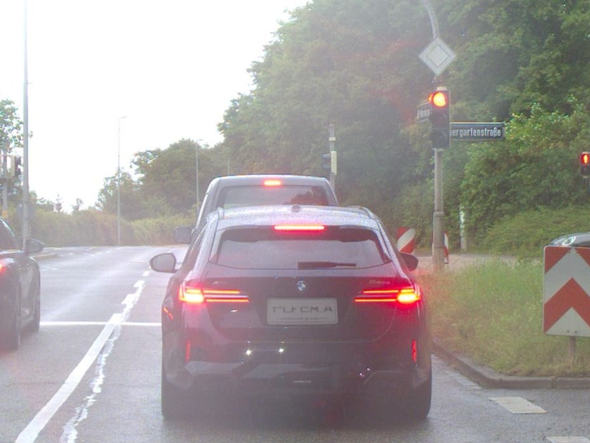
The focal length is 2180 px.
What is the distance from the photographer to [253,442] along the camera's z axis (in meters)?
14.3

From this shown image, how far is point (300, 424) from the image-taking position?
15.2 meters

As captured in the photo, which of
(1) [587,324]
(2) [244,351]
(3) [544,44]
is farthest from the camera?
(3) [544,44]

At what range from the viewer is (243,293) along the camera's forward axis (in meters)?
14.4

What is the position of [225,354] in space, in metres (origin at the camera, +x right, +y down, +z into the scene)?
(-0.46, 0.88, 14.47)

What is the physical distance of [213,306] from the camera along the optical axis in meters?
14.5

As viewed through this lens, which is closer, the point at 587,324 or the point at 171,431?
the point at 171,431

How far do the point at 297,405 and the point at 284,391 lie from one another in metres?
0.13

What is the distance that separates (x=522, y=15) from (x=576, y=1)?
1.90 metres

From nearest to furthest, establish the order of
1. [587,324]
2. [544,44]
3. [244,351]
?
[244,351], [587,324], [544,44]

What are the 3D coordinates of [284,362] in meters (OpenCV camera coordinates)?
(-0.07, 0.93, 14.46)

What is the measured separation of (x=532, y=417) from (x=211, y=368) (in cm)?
256

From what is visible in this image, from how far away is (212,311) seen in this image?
571 inches

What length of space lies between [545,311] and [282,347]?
7416mm

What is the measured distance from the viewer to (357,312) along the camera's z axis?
14.4 metres

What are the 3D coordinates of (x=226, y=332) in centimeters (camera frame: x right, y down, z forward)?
(-46, 74, 1444)

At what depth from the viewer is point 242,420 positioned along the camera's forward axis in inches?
578

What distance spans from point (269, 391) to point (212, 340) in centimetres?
51

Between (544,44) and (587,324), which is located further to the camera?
(544,44)

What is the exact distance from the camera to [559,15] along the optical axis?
226ft

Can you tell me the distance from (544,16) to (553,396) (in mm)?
56105

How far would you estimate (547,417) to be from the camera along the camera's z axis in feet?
51.0
